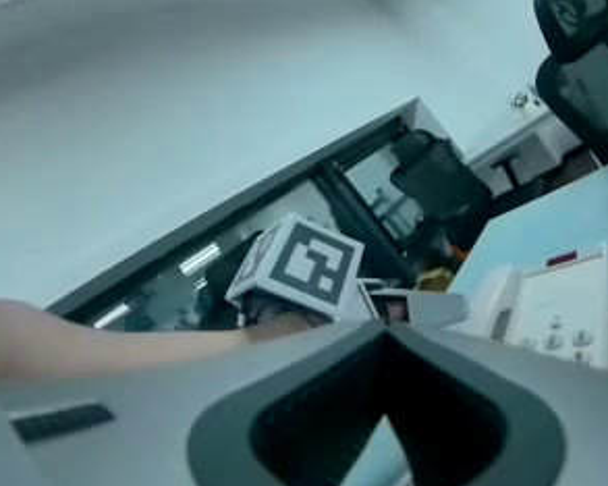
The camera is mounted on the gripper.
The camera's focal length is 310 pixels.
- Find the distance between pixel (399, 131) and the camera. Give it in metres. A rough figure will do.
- Looks like 2.38m.
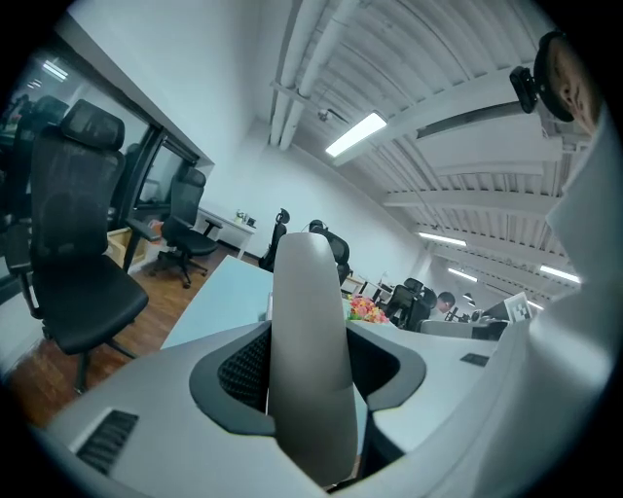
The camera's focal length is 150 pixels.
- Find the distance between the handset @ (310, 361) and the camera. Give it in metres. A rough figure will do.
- Looks like 0.08m.
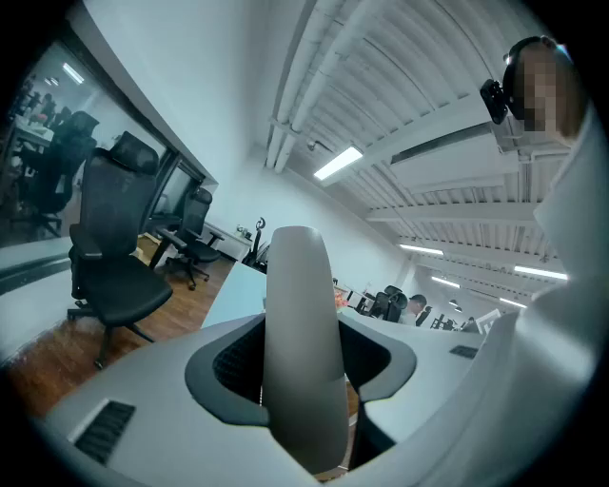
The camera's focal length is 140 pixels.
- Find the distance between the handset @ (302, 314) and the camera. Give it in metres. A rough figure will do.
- Looks like 0.10m.
